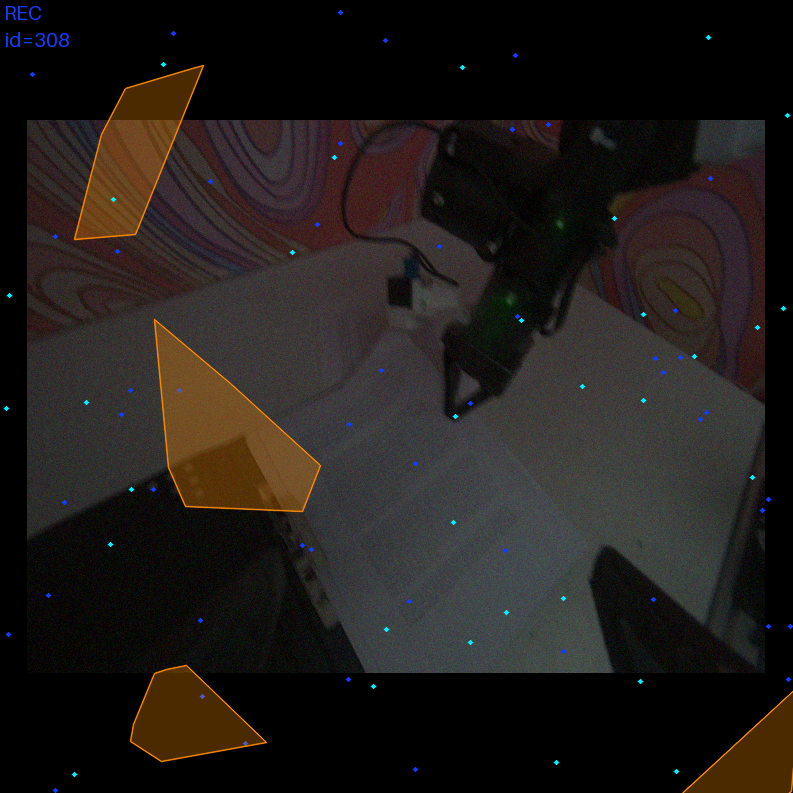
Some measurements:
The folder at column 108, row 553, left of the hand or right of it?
left

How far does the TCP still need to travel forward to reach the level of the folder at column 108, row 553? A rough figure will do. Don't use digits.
twelve centimetres

